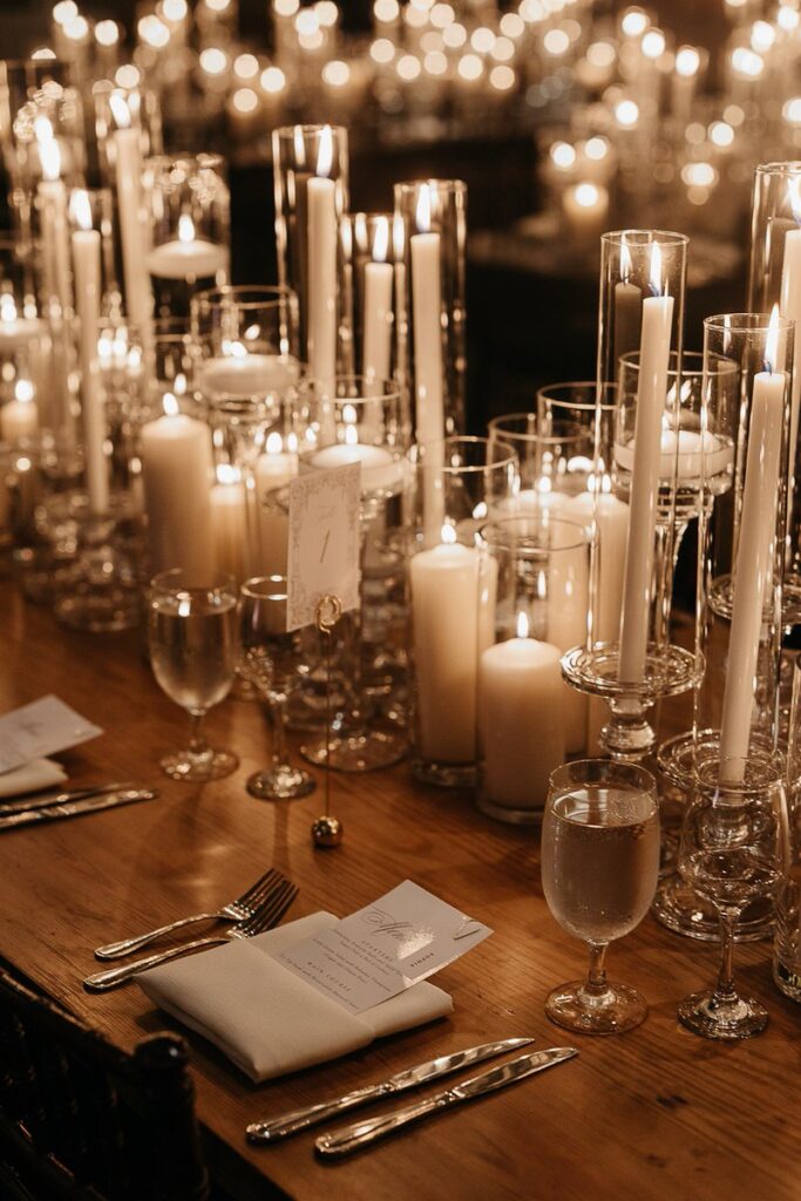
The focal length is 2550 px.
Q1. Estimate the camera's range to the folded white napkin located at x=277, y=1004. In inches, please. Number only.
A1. 61.2

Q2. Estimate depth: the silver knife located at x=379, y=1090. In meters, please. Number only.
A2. 1.490

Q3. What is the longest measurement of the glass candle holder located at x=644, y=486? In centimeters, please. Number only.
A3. 33.7

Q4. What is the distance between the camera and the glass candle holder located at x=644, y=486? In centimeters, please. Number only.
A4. 162.1

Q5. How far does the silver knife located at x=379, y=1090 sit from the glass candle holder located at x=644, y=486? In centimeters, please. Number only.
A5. 41.6

